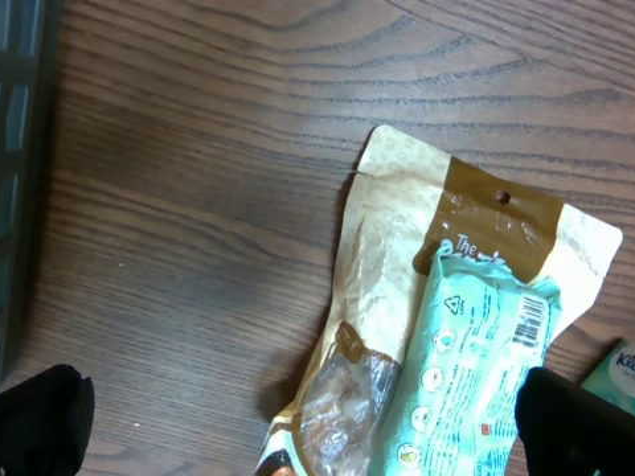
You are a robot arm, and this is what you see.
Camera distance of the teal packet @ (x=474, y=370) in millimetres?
Measured from the camera, the teal packet @ (x=474, y=370) is 211 mm away.
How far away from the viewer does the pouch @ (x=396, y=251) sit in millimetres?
The camera sees the pouch @ (x=396, y=251) at a depth of 214 mm.
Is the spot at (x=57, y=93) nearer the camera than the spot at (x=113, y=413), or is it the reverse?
Between the spot at (x=57, y=93) and the spot at (x=113, y=413), the one that comes first in depth is the spot at (x=57, y=93).
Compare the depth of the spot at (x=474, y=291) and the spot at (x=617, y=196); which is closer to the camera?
Of the spot at (x=474, y=291) and the spot at (x=617, y=196), the shallower in depth is the spot at (x=474, y=291).
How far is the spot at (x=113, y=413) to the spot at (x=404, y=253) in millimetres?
A string stretched from the spot at (x=113, y=413) to the spot at (x=404, y=253) would measure 200 mm.
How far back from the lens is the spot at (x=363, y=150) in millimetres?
The range from the camera to the spot at (x=363, y=150) is 224 mm.
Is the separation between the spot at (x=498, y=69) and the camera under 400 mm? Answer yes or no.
yes
